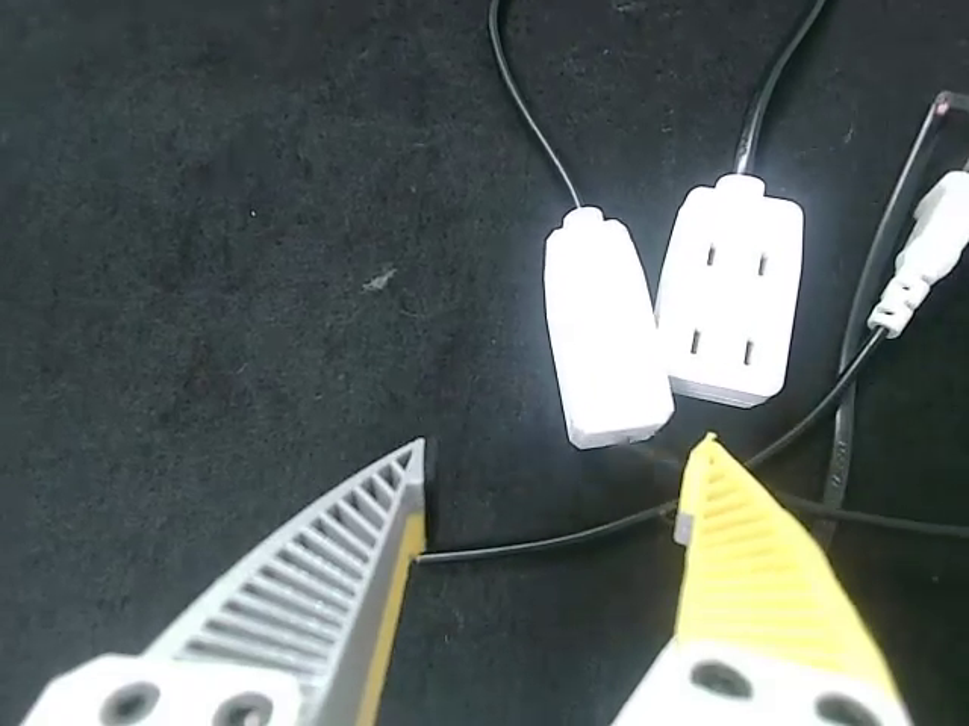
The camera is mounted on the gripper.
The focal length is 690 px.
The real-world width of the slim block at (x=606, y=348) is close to 2 centimetres.
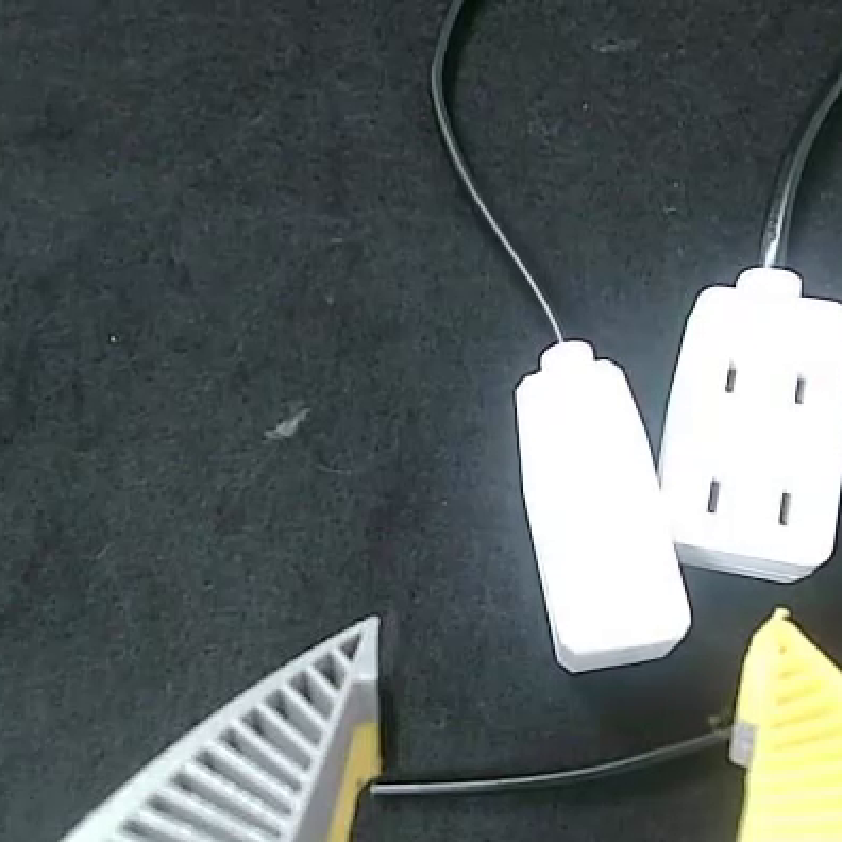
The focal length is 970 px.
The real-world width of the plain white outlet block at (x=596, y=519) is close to 2 centimetres.
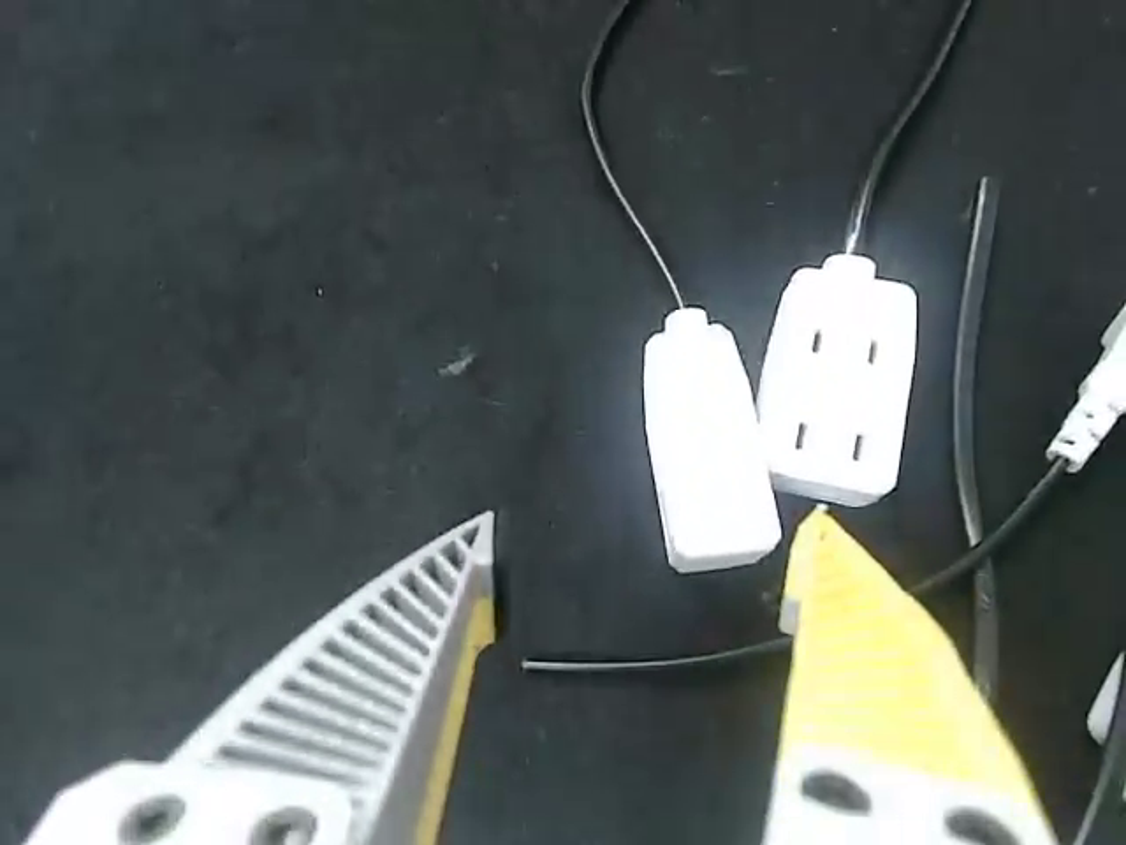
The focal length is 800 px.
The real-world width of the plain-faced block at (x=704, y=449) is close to 2 centimetres.
